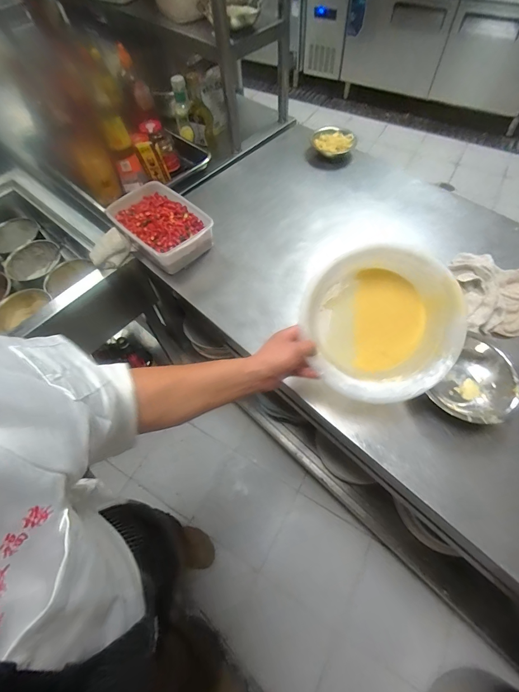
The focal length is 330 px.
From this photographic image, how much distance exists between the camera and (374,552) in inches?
44.43

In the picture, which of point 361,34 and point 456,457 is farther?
point 361,34

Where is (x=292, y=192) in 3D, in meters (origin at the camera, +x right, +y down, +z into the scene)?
(0.098, -0.448, 0.951)

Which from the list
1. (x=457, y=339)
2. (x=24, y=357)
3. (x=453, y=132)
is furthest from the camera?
(x=453, y=132)

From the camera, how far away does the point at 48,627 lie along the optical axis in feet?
0.698

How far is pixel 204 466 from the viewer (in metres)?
1.340

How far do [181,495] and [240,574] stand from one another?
33.8cm

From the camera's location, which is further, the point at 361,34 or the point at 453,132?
the point at 453,132

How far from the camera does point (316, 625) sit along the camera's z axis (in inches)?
42.55

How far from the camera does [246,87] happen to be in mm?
1947

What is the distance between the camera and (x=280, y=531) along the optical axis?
124.2cm

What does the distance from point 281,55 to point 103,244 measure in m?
0.716

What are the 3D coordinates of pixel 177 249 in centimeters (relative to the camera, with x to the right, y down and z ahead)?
(-19.0, -22.7, 77.2)

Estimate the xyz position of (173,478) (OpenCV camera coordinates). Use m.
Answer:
(-0.330, 0.507, 1.319)

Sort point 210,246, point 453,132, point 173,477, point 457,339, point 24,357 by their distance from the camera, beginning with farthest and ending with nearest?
point 453,132, point 173,477, point 210,246, point 457,339, point 24,357

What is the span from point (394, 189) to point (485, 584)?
1.130 m

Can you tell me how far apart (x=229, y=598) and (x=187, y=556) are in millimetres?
264

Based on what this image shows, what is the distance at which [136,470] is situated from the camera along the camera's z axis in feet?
4.245

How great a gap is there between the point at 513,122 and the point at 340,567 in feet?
7.717

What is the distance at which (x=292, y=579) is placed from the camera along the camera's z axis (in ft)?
3.808

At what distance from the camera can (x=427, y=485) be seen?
23.63 inches

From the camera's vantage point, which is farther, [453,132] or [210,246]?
[453,132]

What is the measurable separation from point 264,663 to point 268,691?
0.058 meters
